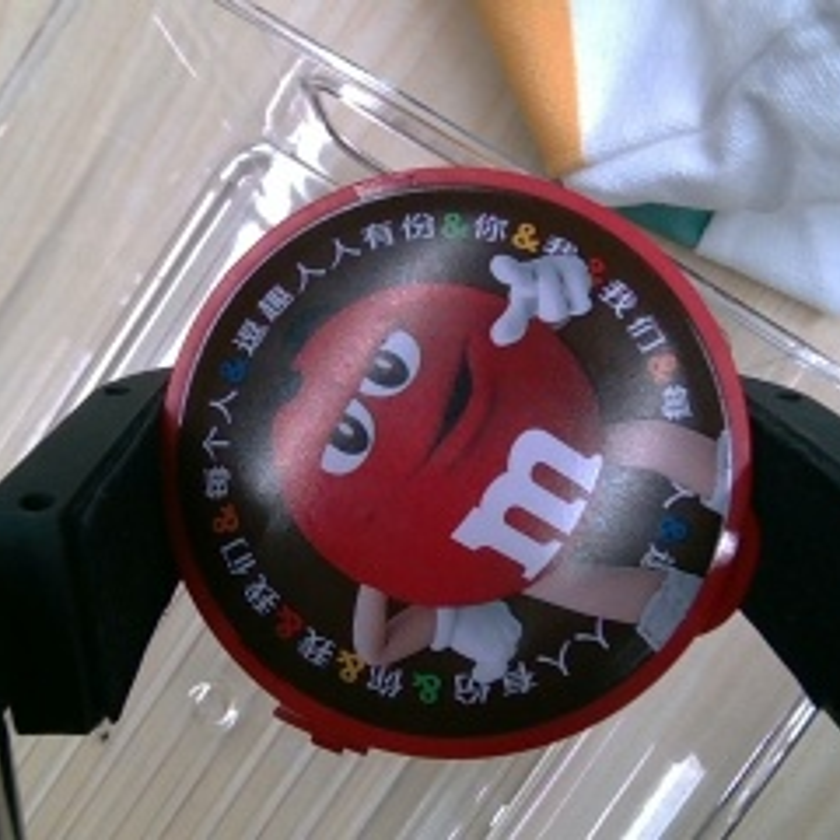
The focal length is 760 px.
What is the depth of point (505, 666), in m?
0.077
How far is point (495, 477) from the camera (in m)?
0.077
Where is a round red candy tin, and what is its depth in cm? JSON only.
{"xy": [453, 428], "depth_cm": 7.8}
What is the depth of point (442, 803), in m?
0.188
